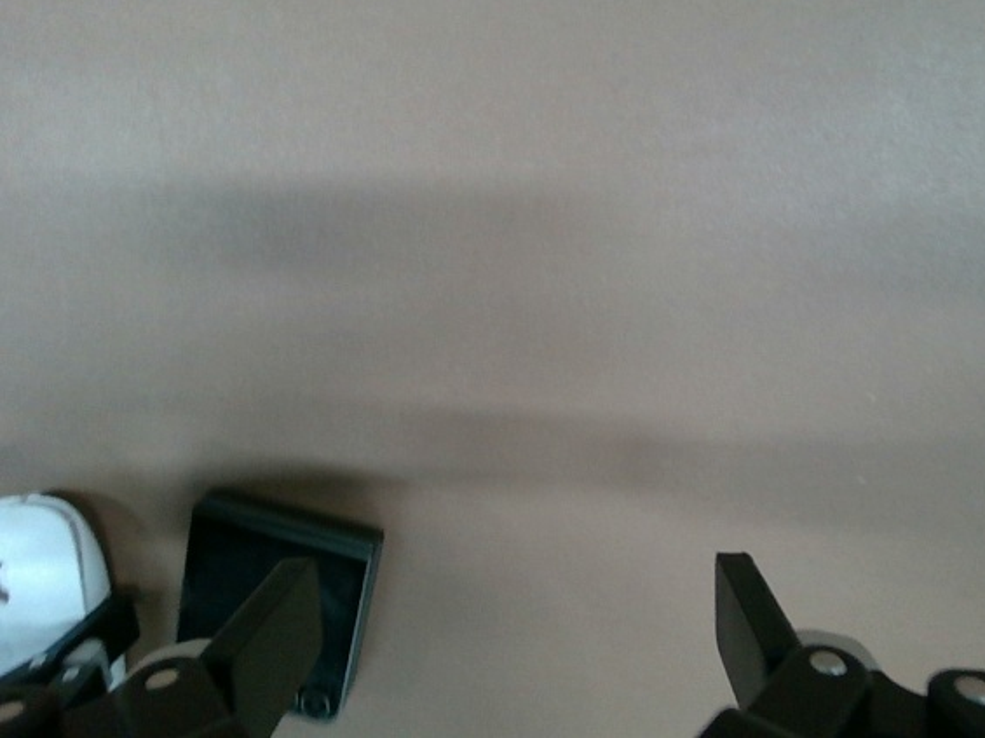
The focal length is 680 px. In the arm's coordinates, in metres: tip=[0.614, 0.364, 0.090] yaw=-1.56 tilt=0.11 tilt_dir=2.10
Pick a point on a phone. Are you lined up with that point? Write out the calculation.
Phone: at (237, 566)
Where the gripper would land: (553, 440)
Error right in the picture ≈ -0.120 m
Error up in the picture ≈ -0.047 m
Picture right, in the arm's axes = (cos(yaw), sin(yaw)) = (cos(-1.56), sin(-1.56)) = (0.011, -1.000)
Picture up, in the arm's axes = (-sin(yaw), cos(yaw)) = (1.000, 0.011)
Move = error right * picture right + error up * picture up = -0.120 * (0.011, -1.000) + (-0.047) * (1.000, 0.011) = (-0.048, 0.119) m
Goal = tip + move = (0.614, 0.364) + (-0.048, 0.119) = (0.566, 0.483) m
Length of the move = sqrt((-0.048)^2 + 0.119^2) = 0.128 m
Lined up (within 0.02 m)? 0.128 >= 0.02, so no
